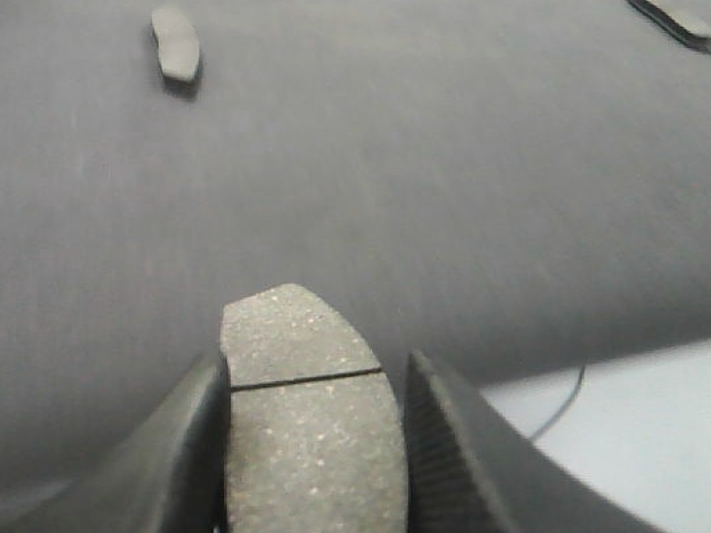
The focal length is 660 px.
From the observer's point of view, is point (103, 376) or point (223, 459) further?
point (103, 376)

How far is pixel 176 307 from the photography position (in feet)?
1.204

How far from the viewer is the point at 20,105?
43.7 centimetres

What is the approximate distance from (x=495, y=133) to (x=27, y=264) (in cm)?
32.5

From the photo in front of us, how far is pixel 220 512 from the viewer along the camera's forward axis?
104 mm

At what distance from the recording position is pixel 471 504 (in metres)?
0.079

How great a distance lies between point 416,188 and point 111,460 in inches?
14.52

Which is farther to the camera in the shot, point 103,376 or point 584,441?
point 584,441

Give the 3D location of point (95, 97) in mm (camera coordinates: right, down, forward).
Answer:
(-183, -119, 451)

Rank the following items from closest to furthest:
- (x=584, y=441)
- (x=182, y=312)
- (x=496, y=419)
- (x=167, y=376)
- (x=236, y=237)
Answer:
(x=496, y=419) → (x=167, y=376) → (x=182, y=312) → (x=236, y=237) → (x=584, y=441)

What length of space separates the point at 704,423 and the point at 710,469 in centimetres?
7.8

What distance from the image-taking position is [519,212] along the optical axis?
0.438 m

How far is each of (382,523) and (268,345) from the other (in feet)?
0.157

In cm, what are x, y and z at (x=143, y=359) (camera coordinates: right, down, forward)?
(-11.3, 4.9, 34.9)

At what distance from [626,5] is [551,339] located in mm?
391

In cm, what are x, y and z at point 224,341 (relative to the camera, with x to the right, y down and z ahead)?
(-2.8, 1.6, 14.1)

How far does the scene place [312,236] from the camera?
406mm

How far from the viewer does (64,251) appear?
1.233 feet

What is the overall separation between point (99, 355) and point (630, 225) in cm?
34.1

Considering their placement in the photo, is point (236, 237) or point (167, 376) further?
point (236, 237)

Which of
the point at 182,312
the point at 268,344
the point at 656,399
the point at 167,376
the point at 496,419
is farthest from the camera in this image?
the point at 656,399

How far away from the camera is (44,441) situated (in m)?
0.340

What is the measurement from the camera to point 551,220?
438mm
